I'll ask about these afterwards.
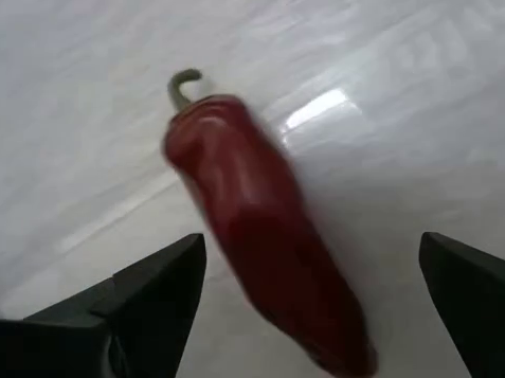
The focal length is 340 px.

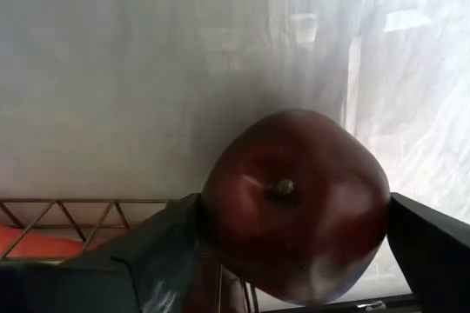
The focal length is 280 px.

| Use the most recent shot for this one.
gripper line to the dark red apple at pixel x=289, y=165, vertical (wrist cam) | up: 0.024 m |
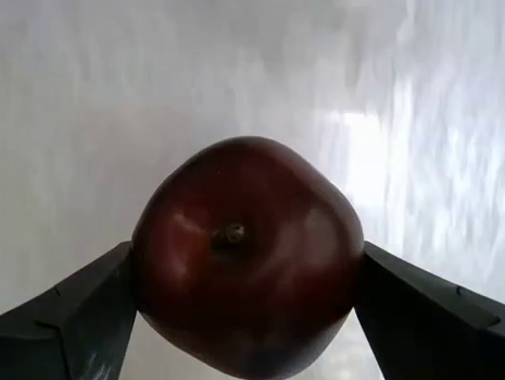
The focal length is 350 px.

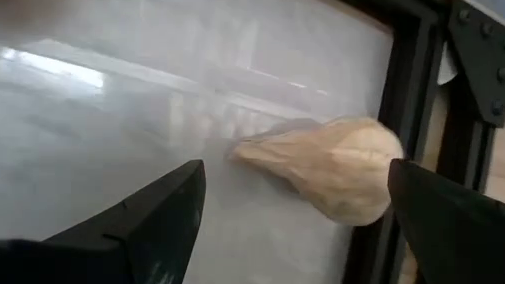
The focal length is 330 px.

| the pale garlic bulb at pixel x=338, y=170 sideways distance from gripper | right: 0.014 m |
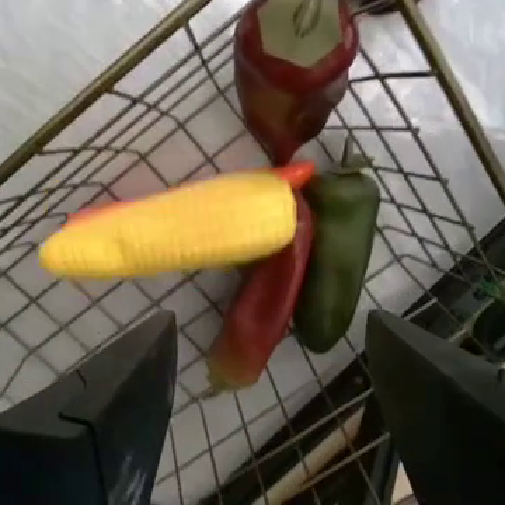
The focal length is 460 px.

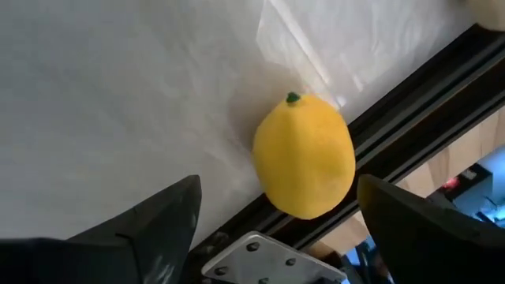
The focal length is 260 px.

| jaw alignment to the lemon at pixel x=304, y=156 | right: 0.008 m, up: 0.016 m |
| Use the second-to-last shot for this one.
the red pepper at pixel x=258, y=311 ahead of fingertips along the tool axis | 0.122 m |
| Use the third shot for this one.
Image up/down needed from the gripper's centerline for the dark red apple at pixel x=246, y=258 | up |
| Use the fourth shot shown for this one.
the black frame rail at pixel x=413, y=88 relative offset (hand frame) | right: 0.062 m, up: 0.015 m, forward: 0.062 m |
